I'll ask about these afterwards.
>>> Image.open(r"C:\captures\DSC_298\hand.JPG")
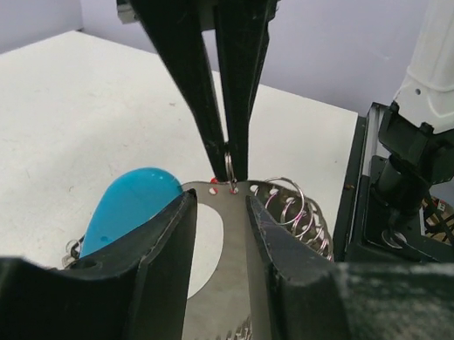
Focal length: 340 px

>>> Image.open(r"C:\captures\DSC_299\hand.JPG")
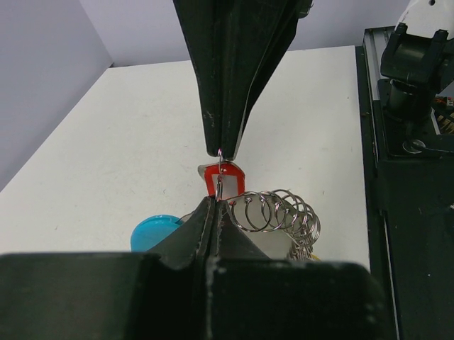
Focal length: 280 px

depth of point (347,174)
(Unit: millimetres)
421
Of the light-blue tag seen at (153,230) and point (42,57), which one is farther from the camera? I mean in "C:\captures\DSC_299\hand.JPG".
point (42,57)
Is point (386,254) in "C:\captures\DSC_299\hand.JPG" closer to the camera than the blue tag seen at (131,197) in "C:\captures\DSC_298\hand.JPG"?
no
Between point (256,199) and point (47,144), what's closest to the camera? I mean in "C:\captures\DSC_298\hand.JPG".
point (256,199)
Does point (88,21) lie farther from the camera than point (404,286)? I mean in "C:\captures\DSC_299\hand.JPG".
yes
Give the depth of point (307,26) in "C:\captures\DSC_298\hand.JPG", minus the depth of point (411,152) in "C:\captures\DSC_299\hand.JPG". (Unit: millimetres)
264
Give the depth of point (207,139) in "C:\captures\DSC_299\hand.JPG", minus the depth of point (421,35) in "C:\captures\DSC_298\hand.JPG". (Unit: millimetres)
-197
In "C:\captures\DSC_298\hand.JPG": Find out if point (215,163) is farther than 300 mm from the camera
no
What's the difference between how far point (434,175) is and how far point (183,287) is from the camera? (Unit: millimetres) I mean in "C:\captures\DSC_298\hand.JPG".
274
